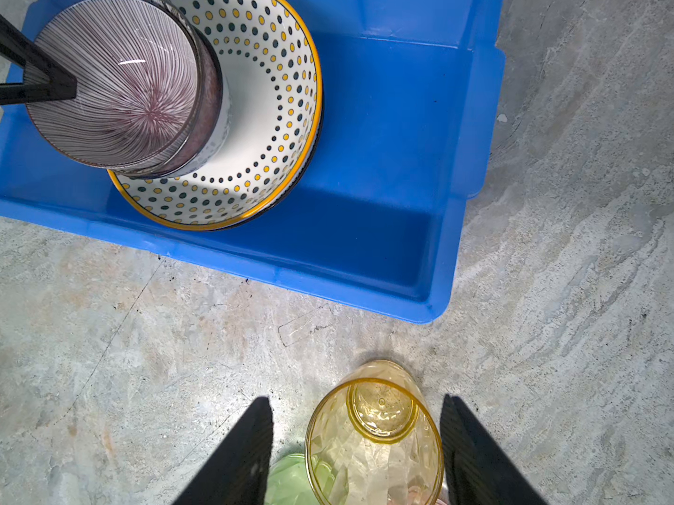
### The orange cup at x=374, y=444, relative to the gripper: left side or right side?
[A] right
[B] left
A

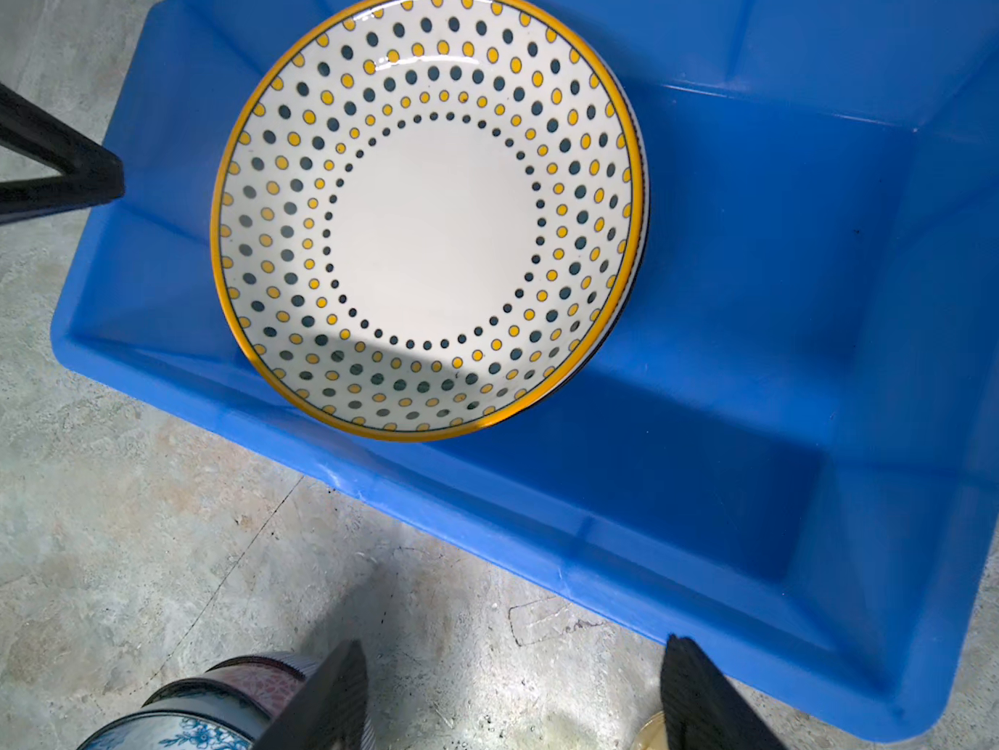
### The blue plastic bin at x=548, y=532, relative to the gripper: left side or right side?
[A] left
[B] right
B

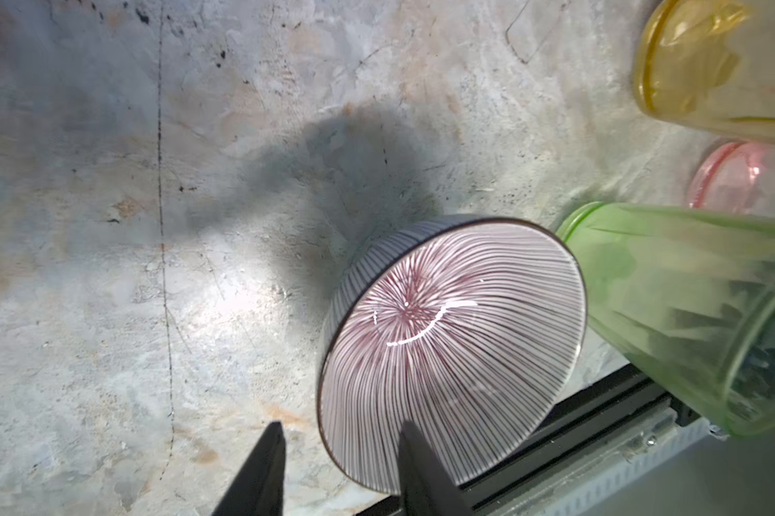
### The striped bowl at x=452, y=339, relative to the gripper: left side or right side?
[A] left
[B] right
B

